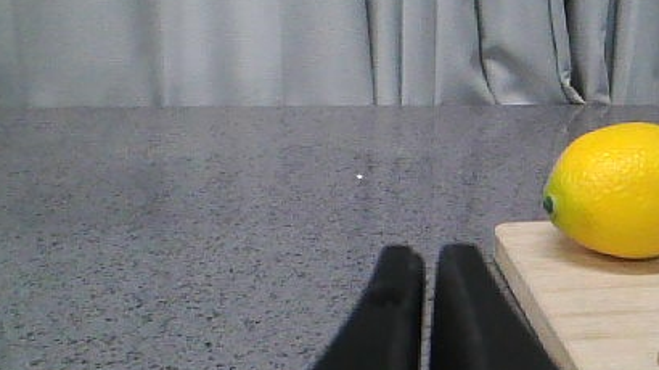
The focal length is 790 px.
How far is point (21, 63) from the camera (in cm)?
70.7
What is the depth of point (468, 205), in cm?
51.0
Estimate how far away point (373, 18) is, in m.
0.753
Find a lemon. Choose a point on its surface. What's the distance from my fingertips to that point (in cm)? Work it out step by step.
Where the fingertips would meet: at (428, 300), depth ~ 11.6 cm
Lemon: at (632, 187), depth ~ 36.4 cm
Ahead = object depth - fingertip depth = 36.4 - 11.6 = 24.8 cm
Right of the fingertips ~ 9.2 cm
Down from the fingertips ~ 1.9 cm
Distance = sqrt(ahead**2 + right**2 + down**2) = sqrt(24.8**2 + 9.2**2 + 1.9**2) = 26.5 cm
